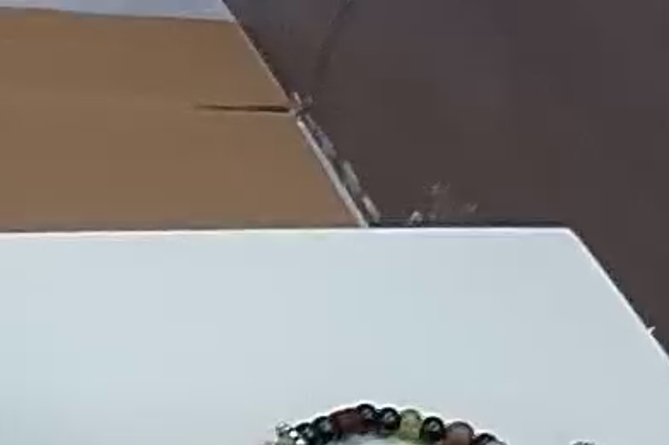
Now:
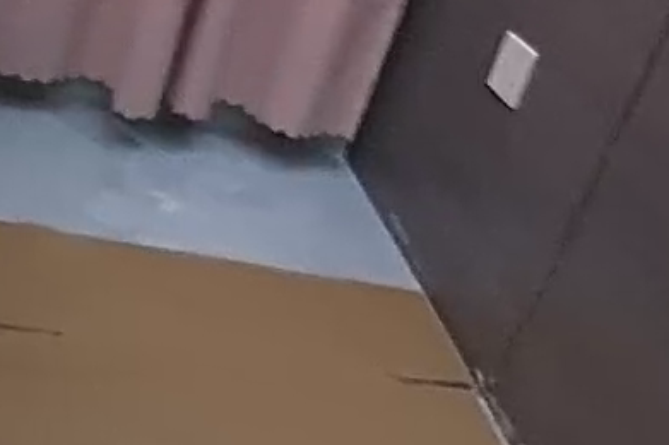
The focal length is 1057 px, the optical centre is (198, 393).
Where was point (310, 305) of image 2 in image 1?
[111, 47]
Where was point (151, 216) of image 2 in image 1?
out of view
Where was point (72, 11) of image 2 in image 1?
out of view
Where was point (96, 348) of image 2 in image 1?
out of view
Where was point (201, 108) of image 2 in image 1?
out of view
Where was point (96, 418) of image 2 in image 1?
out of view
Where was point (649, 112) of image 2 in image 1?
out of view
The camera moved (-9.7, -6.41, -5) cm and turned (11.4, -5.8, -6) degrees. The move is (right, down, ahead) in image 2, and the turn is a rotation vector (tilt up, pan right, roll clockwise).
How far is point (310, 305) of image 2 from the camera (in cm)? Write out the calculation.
Match in image 1: (111, 47)
Lens distortion: too large to triangulate
Depth by eye ≈ 145.3 cm
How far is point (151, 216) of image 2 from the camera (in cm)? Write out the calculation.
Match in image 1: out of view, so can't triangulate
Depth by eye ≈ 153.1 cm
